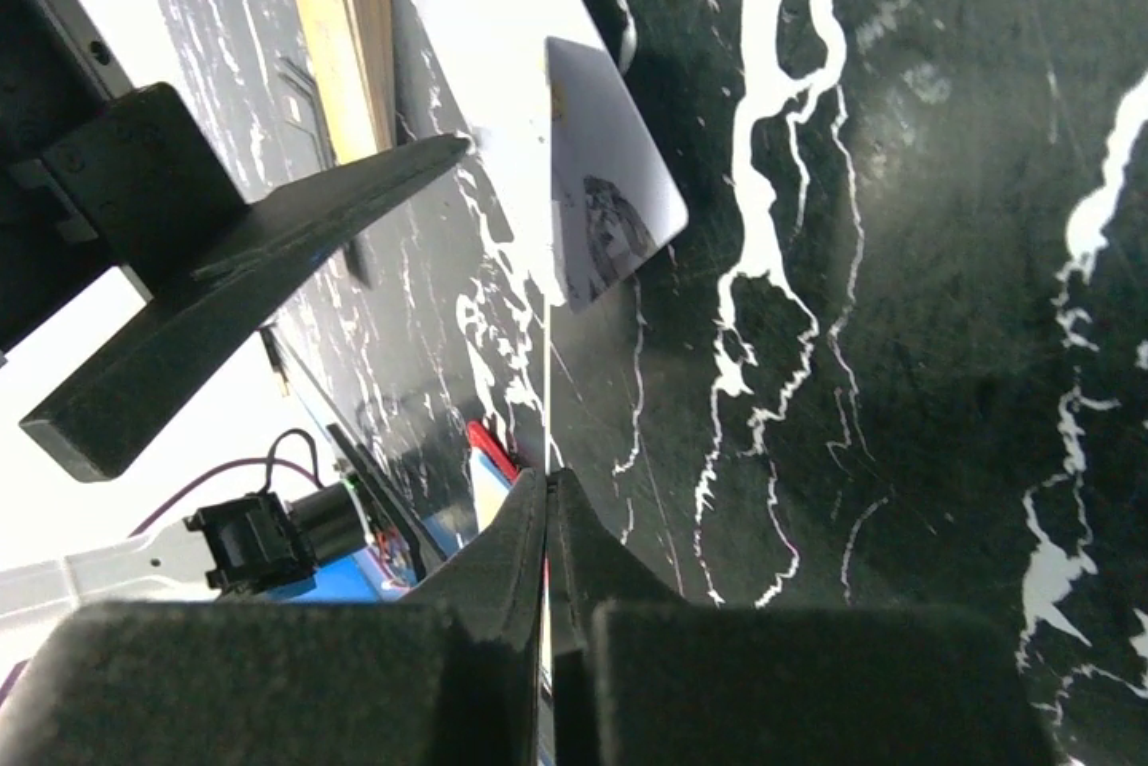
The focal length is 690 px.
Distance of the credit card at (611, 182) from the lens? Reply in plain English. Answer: Along the camera's viewing axis, the credit card at (611, 182) is 0.141 meters out.
